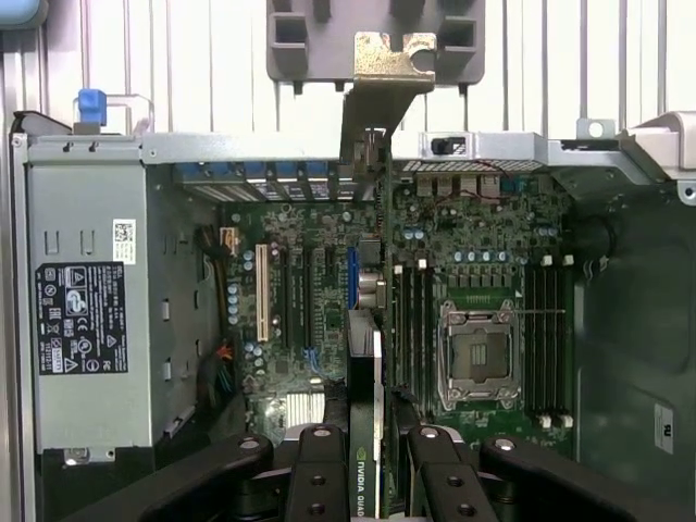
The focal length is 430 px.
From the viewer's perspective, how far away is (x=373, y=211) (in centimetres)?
39.5

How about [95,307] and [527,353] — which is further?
[527,353]

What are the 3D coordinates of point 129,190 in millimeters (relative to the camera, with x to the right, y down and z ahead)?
(-124, -43, 242)

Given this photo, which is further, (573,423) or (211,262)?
(573,423)

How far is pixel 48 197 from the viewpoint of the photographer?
24.1cm

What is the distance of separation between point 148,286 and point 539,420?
0.351m

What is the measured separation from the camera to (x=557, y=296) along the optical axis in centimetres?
39.8

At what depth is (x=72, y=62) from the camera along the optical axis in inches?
15.97

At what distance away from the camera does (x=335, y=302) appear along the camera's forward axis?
394 mm

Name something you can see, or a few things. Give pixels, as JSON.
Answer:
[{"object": "gpu", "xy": [370, 359]}]

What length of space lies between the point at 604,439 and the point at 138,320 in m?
0.376

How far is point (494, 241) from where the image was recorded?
397 mm

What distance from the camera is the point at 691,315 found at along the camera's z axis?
0.260 meters

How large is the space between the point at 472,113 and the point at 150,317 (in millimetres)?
340

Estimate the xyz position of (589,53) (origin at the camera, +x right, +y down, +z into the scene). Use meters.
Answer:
(0.240, -0.210, 0.419)

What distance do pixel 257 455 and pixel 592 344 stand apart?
1.195ft

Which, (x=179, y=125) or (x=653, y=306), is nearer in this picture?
(x=653, y=306)

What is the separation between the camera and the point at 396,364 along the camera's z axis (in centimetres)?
39.6
